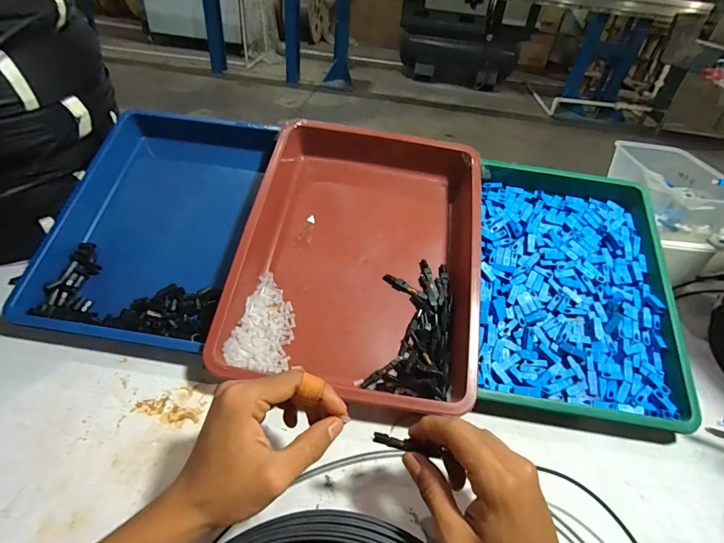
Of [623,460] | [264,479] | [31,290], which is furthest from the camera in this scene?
[31,290]

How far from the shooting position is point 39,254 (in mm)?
424

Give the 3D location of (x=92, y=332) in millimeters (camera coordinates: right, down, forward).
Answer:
(-273, 62, 387)

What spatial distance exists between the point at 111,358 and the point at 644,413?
0.559 meters

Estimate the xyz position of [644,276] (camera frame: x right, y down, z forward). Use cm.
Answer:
(34.4, 0.6, 46.4)

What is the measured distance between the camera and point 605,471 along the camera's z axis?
36.4 centimetres

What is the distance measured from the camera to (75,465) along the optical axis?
32.0cm

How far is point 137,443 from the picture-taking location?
33.9 cm

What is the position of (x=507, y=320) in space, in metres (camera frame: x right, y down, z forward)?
(0.168, 0.056, 0.439)

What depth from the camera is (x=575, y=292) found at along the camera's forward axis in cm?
45.9

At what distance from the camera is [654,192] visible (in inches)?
20.56

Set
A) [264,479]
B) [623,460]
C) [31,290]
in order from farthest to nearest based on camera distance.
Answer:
[31,290] > [623,460] > [264,479]

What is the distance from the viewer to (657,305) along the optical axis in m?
0.435

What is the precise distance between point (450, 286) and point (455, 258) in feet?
0.123

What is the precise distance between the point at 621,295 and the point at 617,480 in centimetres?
20.5

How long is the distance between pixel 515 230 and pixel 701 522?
12.94 inches

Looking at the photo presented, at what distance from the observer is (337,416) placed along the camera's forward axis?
0.280 metres

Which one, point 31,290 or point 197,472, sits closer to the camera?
point 197,472

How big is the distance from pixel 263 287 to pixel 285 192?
14.1 cm

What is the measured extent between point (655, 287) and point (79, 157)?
727 mm

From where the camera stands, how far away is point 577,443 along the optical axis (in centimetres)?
38.4

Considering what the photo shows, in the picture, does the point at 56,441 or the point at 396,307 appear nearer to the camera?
the point at 56,441

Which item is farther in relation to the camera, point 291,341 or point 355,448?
point 291,341
